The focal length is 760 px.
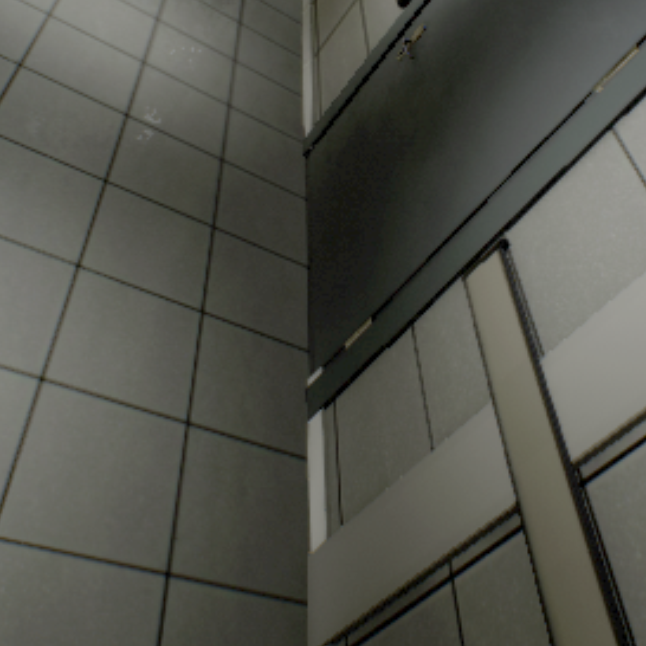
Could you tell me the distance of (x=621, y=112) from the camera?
2027 mm

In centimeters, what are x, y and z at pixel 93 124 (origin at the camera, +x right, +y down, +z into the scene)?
(-102, -91, 337)

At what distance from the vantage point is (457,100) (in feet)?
9.48

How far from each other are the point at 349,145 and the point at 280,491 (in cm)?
171

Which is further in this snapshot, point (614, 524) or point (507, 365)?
point (507, 365)

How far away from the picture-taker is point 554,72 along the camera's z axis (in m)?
2.38

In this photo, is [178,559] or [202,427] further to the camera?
[202,427]

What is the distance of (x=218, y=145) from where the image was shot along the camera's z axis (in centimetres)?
380

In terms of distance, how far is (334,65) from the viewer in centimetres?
438

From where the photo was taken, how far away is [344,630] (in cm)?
243

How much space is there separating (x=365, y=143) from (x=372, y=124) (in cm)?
10

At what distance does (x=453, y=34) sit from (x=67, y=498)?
2.28 meters

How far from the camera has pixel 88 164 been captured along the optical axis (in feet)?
10.5

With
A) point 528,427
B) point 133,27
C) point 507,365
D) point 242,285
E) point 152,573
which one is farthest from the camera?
point 133,27

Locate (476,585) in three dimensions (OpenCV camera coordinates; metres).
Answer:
(0.39, 0.63, 2.05)

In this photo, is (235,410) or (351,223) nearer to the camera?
(235,410)

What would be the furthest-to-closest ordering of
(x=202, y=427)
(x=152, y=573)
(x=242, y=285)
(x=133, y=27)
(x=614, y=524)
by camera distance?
(x=133, y=27), (x=242, y=285), (x=202, y=427), (x=152, y=573), (x=614, y=524)

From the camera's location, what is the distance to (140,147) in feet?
11.3

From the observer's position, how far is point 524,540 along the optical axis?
195 centimetres

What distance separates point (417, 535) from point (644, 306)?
3.03ft

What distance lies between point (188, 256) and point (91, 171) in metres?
0.54

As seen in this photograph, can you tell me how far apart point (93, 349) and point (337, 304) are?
982mm

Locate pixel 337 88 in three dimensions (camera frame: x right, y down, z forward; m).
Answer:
(0.08, -1.36, 4.20)
